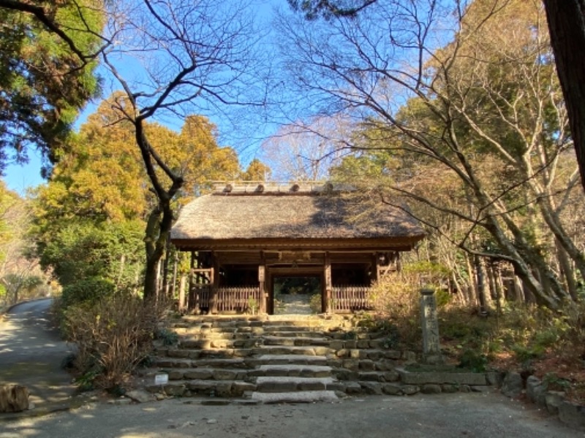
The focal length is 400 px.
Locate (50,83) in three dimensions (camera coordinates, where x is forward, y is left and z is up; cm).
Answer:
(720, 439, 246)

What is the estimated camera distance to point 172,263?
20.1 meters

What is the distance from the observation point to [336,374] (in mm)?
7242

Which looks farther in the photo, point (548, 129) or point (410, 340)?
point (548, 129)

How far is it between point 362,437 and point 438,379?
3.03 metres

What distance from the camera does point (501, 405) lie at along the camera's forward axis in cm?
557

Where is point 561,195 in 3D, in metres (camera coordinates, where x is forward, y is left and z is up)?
(12.97, -8.76, 0.77)

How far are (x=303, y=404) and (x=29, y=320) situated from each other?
58.6 feet

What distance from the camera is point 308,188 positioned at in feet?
53.4

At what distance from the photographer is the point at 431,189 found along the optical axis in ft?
39.3

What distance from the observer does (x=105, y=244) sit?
1670cm

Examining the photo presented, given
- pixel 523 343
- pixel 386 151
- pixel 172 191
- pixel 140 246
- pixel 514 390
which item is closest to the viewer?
pixel 514 390

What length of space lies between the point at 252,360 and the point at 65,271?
41.3ft

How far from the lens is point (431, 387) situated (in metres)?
6.66

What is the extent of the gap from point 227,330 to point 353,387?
423cm

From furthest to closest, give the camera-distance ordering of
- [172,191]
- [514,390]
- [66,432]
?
1. [172,191]
2. [514,390]
3. [66,432]

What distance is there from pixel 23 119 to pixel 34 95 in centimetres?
52

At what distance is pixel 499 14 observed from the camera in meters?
8.77

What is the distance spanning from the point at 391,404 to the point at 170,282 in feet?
53.9

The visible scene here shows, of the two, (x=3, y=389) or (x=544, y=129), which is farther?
(x=544, y=129)

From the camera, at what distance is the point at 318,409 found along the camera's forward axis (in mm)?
5461

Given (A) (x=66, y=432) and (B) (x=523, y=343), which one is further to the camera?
(B) (x=523, y=343)

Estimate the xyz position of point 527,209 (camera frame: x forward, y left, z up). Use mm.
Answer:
(14445, -8536, 358)
